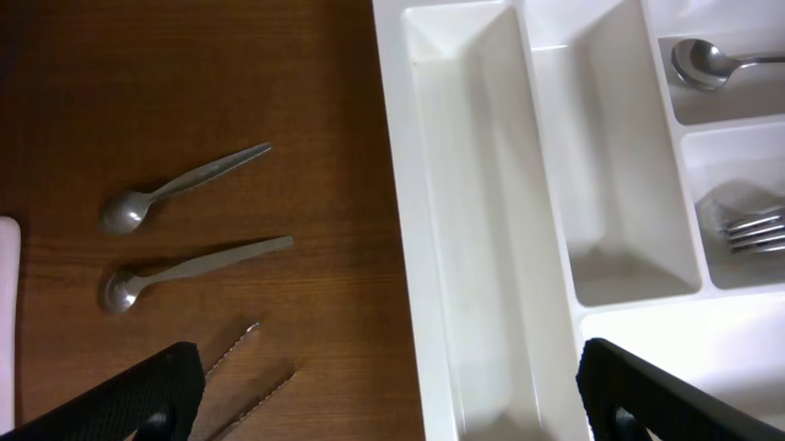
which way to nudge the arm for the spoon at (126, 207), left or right left
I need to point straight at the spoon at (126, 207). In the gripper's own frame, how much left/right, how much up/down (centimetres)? left: 18.1 / down: 3.7
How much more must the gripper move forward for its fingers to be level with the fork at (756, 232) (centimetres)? 17.8
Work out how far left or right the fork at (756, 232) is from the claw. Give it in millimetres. right: 258
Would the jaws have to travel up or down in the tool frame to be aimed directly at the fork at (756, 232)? down
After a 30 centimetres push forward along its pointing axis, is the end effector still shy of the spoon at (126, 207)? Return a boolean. False
